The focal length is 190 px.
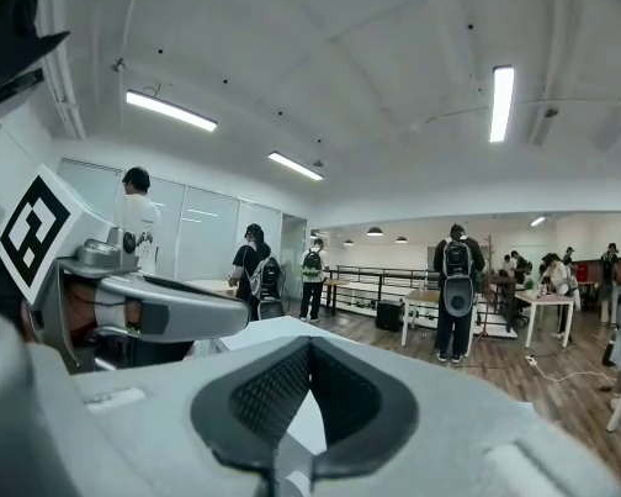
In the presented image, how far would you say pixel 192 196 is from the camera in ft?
9.67

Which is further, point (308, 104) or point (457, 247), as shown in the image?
point (308, 104)

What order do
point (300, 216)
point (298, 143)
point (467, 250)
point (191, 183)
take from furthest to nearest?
1. point (300, 216)
2. point (298, 143)
3. point (191, 183)
4. point (467, 250)

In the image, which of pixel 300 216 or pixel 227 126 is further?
pixel 300 216

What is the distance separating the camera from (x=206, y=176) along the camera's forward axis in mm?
3122

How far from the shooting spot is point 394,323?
299.8 centimetres

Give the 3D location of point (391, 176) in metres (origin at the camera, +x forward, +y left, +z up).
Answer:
(3.738, -1.780, 1.575)

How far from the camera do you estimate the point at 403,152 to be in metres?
3.51

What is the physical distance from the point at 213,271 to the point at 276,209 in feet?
6.57

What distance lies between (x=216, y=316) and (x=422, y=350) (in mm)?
3006

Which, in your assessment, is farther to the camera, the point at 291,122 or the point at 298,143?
the point at 298,143

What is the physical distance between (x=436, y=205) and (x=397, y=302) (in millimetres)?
2006

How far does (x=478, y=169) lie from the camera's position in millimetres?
2545

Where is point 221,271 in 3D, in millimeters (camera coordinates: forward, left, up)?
(3341, 1700, -452)

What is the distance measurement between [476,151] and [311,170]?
10.601 ft

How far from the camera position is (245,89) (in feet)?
7.32

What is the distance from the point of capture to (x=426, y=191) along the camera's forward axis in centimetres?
323.2

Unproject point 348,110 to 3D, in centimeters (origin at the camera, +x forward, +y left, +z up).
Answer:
(262.6, -62.0, 230.2)

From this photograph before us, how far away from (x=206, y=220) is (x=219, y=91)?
2.18 metres

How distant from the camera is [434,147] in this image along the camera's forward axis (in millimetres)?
3061

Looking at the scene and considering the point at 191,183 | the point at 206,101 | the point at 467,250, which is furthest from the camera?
the point at 191,183

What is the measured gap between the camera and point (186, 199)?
9.409ft

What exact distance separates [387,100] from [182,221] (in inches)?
153.38
